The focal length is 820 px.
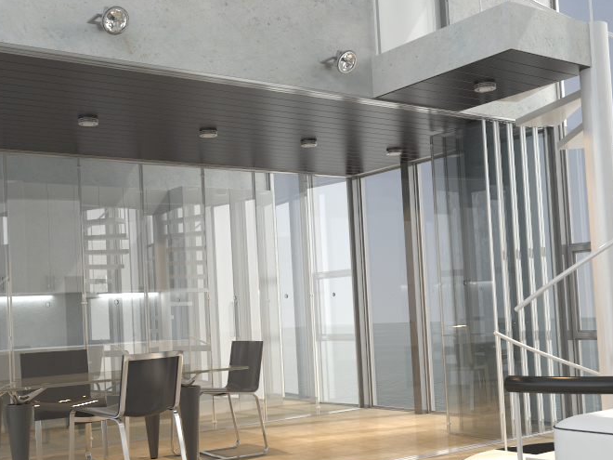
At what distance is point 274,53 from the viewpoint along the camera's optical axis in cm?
567

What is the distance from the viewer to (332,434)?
7.54 m

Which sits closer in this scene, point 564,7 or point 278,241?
point 564,7

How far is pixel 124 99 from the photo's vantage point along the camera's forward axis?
229 inches

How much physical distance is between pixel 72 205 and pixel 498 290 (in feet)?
12.7

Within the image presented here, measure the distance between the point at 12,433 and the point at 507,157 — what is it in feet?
15.0

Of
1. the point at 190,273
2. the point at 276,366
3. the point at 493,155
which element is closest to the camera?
the point at 493,155

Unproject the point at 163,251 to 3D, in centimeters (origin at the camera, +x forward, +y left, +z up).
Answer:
(808, 142, -21)

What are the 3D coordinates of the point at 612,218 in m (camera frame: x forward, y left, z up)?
(5.62, -2.05, 0.07)

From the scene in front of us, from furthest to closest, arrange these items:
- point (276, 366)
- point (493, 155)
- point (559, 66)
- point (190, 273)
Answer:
point (276, 366) → point (190, 273) → point (493, 155) → point (559, 66)

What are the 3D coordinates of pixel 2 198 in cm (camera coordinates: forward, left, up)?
(717, 268, 28)

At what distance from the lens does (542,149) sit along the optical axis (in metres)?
7.53

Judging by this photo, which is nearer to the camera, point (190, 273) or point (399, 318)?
point (190, 273)

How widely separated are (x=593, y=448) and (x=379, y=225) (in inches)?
263

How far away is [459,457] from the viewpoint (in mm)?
6112

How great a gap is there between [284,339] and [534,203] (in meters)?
3.03

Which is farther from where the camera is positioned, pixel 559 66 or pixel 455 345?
pixel 455 345

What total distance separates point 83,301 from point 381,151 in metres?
3.25

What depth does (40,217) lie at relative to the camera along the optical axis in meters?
7.34

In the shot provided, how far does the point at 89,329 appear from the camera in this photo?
7.47 metres

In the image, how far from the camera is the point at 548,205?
294 inches

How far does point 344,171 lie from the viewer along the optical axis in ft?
30.6

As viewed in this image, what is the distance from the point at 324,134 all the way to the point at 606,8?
2.62 meters
